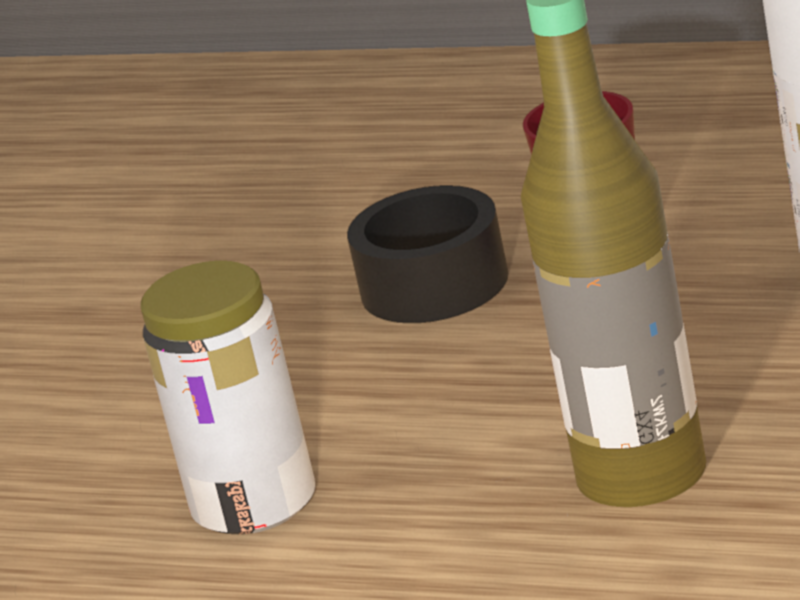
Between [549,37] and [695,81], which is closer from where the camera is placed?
[549,37]

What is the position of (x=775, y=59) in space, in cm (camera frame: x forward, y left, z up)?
(176.2, -22.3, 14.3)

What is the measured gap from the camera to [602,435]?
5.438 ft

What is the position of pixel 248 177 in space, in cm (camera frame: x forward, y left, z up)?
(214.9, 11.0, 8.9)

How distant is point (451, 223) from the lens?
1968 millimetres

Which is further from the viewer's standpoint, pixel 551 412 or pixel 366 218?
pixel 366 218

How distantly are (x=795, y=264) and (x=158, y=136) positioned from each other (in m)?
0.572

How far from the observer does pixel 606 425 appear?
5.422 feet

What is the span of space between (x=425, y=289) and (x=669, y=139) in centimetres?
26.7

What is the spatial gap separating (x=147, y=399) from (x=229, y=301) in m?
0.242

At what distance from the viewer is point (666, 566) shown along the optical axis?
5.312ft

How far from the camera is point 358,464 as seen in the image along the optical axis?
5.819ft

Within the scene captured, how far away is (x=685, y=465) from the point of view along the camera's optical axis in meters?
1.674

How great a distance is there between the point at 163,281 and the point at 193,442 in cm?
9.4

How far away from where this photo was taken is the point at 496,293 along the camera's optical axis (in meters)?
1.923

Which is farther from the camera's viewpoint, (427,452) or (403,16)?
(403,16)

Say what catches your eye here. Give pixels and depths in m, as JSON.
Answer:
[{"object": "bottle", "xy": [606, 282], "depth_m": 1.606}]

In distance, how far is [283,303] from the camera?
77.56 inches
